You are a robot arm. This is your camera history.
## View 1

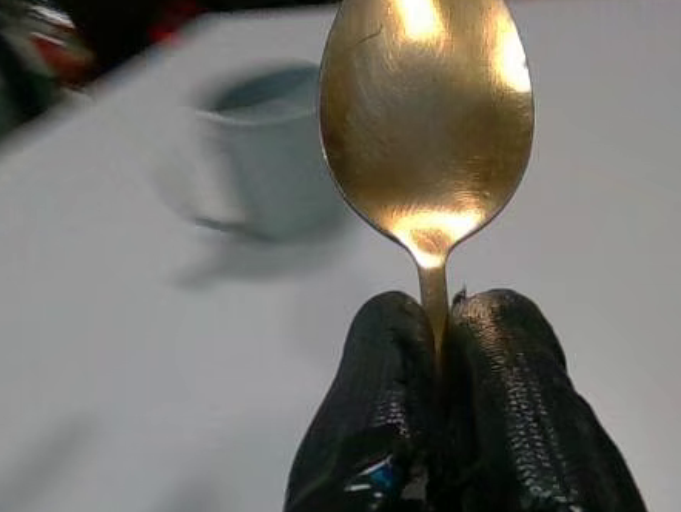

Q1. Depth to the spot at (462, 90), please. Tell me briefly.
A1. Depth: 11.8 centimeters.

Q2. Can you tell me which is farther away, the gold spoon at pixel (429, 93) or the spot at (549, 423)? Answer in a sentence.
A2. It's the gold spoon at pixel (429, 93).

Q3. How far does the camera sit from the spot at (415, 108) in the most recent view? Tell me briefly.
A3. 11.9 centimeters from the camera.

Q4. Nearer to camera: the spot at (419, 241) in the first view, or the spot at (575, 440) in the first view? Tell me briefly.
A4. The spot at (575, 440) in the first view.

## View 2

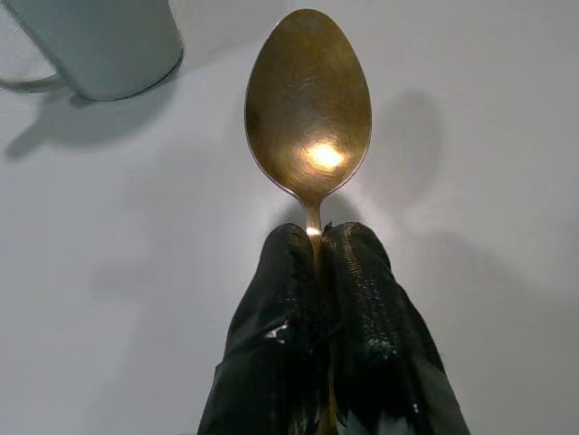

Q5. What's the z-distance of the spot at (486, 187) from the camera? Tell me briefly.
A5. Looks like 15.4 centimeters.

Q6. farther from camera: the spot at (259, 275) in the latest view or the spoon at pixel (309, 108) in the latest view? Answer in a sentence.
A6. That would be the spoon at pixel (309, 108) in the latest view.

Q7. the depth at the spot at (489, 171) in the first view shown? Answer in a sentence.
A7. The depth is 11.8 centimeters.

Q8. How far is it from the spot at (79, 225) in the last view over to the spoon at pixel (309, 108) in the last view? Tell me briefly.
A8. approx 12.2 centimeters

